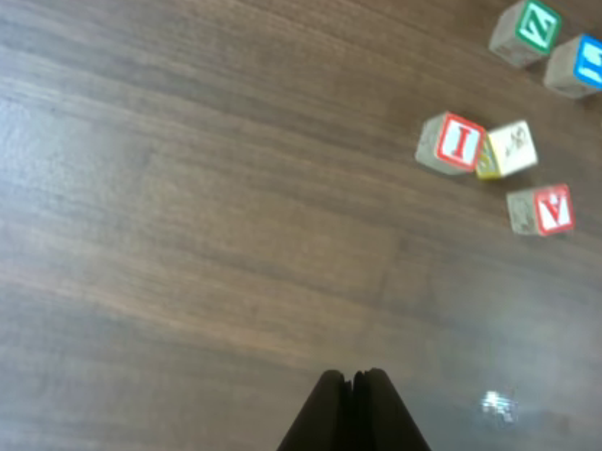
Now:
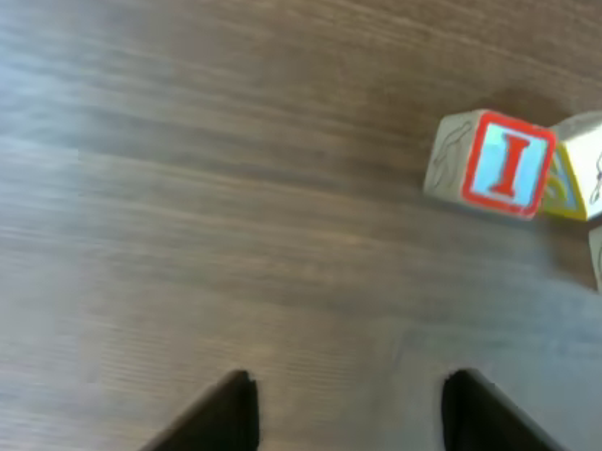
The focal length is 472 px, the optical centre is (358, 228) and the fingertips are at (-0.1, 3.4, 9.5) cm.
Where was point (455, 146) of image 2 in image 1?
[433, 133]
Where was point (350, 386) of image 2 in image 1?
[369, 267]
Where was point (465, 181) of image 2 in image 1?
[438, 146]
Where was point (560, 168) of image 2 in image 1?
[487, 148]
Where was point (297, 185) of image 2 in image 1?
[348, 149]
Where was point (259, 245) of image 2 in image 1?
[324, 178]
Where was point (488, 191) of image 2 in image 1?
[450, 154]
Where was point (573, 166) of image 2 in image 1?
[493, 146]
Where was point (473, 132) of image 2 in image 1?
[443, 123]
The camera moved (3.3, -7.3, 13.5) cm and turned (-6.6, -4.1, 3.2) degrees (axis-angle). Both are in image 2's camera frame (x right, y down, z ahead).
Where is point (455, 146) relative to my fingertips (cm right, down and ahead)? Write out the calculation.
Match in image 1: (433, 133)
Lens distortion: small
Without the rotation = (433, 133) rotated by (6.6, 4.1, -3.2) degrees = (464, 68)
Disparity in y = 68 - 146 = -78 px
Pixels from centre = 68 - 228 = -160 px
Depth = (focal length · move down - pixels from centre · move ahead) / disparity = (472 · (-7.3) - (-160) · 13.5) / (-78) = (-3445.6 - (-2160)) / (-78) = -1285.6 / (-78) = 16.5 cm
Right of the camera = (x - centre x) · depth / focal length = (455 - 358) · 16.5 / 472 = 3.4 cm
Down from the camera = (y - centre y) · depth / focal length = (146 - 228) · 16.5 / 472 = -2.9 cm
Offset = (right, down, depth) - fingertips = (3.4, -2.9, 16.5) - (-0.1, 3.4, 9.5) = (3.5, -6.3, 7.0) cm
Is that point where the fingertips would close? no
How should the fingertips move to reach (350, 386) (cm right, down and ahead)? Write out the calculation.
Match in image 1: (369, 267)
Lens distortion: small
Without the rotation = (369, 267) rotated by (6.6, 4.1, -3.2) degrees = (403, 211)
Disparity in y = 211 - 386 = -175 px
Pixels from centre = 211 - 228 = -17 px
Depth = (focal length · move down - pixels from centre · move ahead) / disparity = (472 · (-7.3) - (-17) · 13.5) / (-175) = (-3445.6 - (-229.5)) / (-175) = -3216.1 / (-175) = 18.4 cm
Right of the camera = (x - centre x) · depth / focal length = (350 - 358) · 18.4 / 472 = -0.3 cm
Down from the camera = (y - centre y) · depth / focal length = (386 - 228) · 18.4 / 472 = 6.2 cm
Offset = (right, down, depth) - fingertips = (-0.3, 6.2, 18.4) - (-0.1, 3.4, 9.5) = (-0.2, 2.8, 8.9) cm
Is that point where the fingertips would close? no
